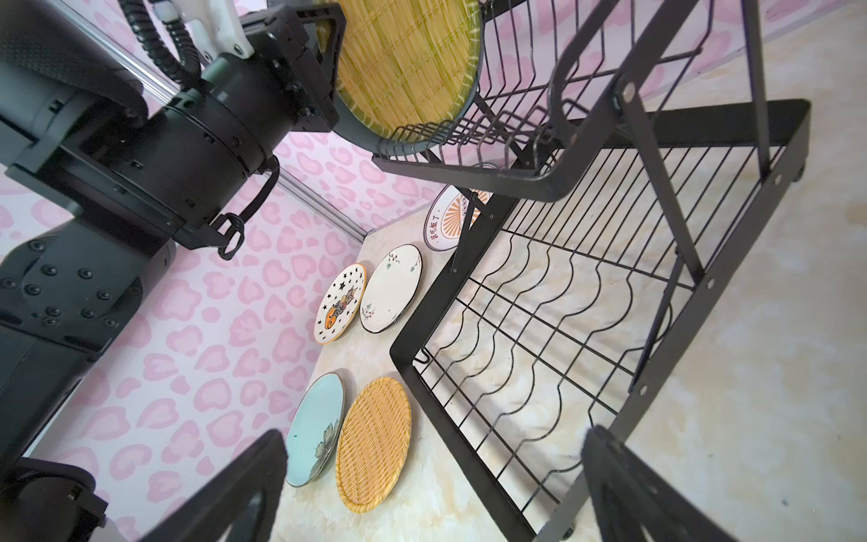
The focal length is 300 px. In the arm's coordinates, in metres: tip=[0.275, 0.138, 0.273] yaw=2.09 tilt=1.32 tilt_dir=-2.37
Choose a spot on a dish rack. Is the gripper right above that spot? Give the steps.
Dish rack: at (540, 345)
Where the gripper would land: (659, 519)
Offset right in the image ~ -0.048 m
Offset up in the image ~ 0.152 m
Image right, in the arm's axes = (cos(yaw), sin(yaw)) = (cos(2.09), sin(2.09)) = (-0.496, 0.868)
Image up, in the arm's axes = (-sin(yaw), cos(yaw)) = (-0.868, -0.496)
Move = offset right * image right + offset up * image up = -0.048 * (-0.496, 0.868) + 0.152 * (-0.868, -0.496) = (-0.108, -0.117) m
Target = tip + move = (0.275, 0.138) + (-0.108, -0.117) = (0.167, 0.021) m
Distance to move = sqrt((-0.108)**2 + (-0.117)**2) = 0.159 m
Lined up (within 0.02 m)? 0.159 >= 0.02, so no
